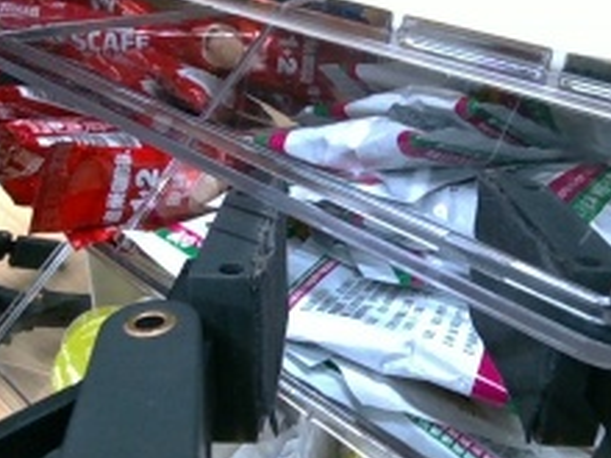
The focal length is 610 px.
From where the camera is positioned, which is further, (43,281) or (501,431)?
(43,281)

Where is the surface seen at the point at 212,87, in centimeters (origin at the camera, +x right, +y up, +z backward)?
(-2.8, 4.3, -18.1)

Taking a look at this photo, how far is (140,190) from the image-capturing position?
17.4 cm

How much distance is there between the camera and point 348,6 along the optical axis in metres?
0.160

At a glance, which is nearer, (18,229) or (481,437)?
(481,437)

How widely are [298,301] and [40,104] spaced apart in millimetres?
116

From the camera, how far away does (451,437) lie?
12.1cm

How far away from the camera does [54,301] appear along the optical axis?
0.321 m

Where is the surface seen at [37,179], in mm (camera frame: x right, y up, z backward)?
(-75, 14, -173)

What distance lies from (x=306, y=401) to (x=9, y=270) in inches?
15.74

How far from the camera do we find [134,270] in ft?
0.531

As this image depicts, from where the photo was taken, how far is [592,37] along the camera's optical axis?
0.127 metres

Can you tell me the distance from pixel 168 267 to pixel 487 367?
83 mm

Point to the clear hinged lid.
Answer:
[329,179]

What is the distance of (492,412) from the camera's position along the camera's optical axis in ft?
0.408

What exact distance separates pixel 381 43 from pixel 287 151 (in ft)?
0.131

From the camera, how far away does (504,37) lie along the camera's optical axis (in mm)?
134

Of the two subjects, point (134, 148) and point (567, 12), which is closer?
point (567, 12)
